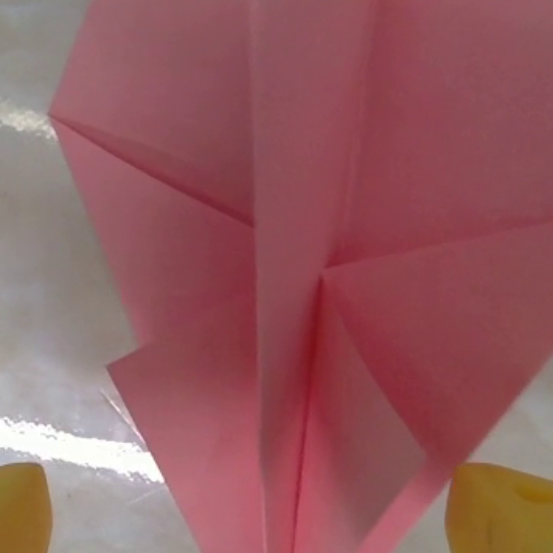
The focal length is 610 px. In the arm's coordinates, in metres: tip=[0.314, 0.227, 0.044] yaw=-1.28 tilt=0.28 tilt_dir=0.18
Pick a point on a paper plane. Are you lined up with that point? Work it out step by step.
Paper plane: pixel (370, 162)
Spot straight below the gripper: (243, 399)
Error right in the image ≈ 0.025 m
Error up in the image ≈ 0.049 m
Image right, in the arm's axes = (cos(yaw), sin(yaw)) = (cos(-1.28), sin(-1.28)) = (0.287, -0.958)
Image up, in the arm's axes = (-sin(yaw), cos(yaw)) = (0.958, 0.287)
Move = error right × image right + error up × image up = 0.025 × (0.287, -0.958) + 0.049 × (0.958, 0.287) = (0.054, -0.010) m
Goal = tip + move = (0.314, 0.227) + (0.054, -0.010) = (0.368, 0.217) m
Length of the move = √(0.054² + (-0.010)²) = 0.055 m
Lined up (within 0.02 m)? 0.055 ≥ 0.02, so no
